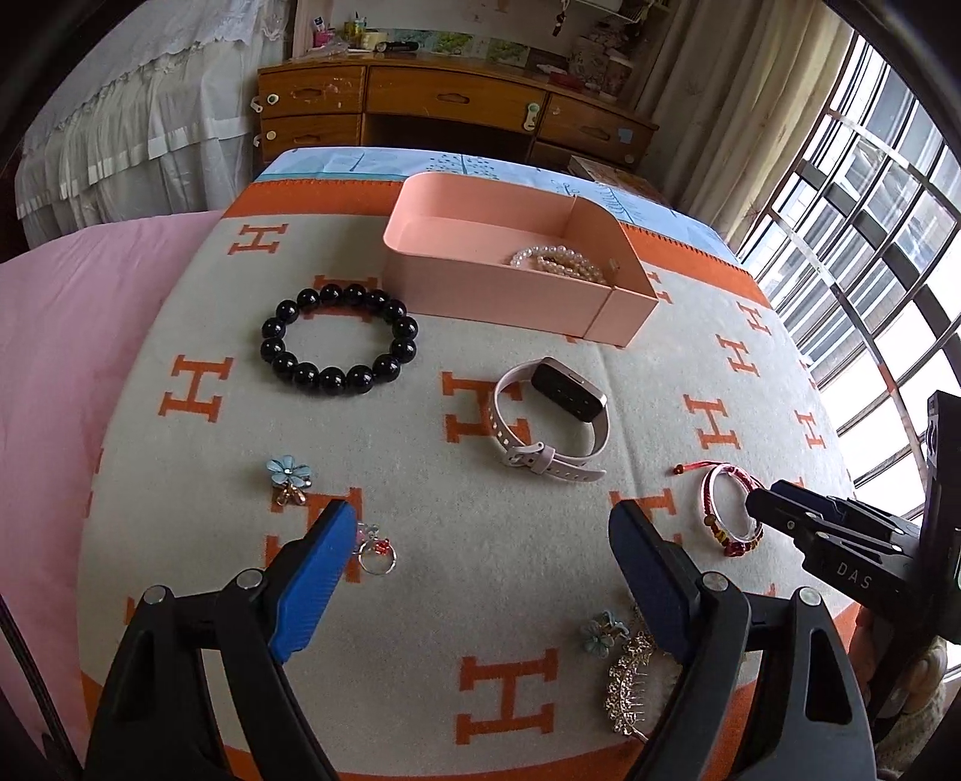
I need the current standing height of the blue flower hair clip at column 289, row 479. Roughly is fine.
approximately 16 mm

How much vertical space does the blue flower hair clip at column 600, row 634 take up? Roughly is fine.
approximately 16 mm

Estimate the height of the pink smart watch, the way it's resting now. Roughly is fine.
approximately 22 mm

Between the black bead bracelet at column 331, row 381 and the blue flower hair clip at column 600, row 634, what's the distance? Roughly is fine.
approximately 181 mm

